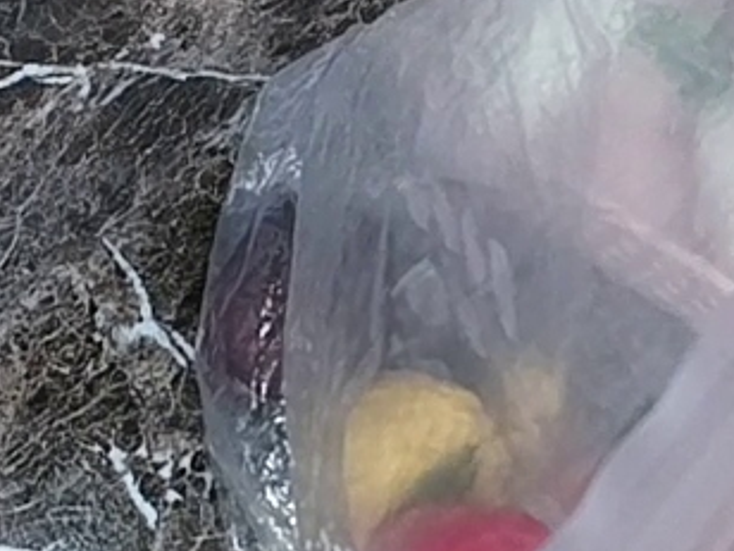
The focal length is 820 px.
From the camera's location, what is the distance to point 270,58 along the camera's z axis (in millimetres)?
381

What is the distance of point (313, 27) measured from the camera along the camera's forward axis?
0.39m

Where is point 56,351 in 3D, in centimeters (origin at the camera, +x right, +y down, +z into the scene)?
(-14.1, 3.3, 35.1)

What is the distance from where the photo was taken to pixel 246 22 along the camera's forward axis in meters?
0.39

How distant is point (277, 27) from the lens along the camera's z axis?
0.39m

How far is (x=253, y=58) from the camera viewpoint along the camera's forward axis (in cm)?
38.1

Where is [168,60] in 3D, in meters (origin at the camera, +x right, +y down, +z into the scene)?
(-0.097, -0.103, 0.379)

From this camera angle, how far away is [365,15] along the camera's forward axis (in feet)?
1.27

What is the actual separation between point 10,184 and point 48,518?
0.15m

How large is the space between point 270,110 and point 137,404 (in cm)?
14.2

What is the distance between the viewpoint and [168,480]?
342mm

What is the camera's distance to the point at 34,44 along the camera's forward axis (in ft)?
1.25

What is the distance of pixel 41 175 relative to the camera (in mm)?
367

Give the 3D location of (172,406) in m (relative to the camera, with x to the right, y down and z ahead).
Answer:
(-0.085, 0.056, 0.348)

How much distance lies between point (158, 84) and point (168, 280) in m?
0.10
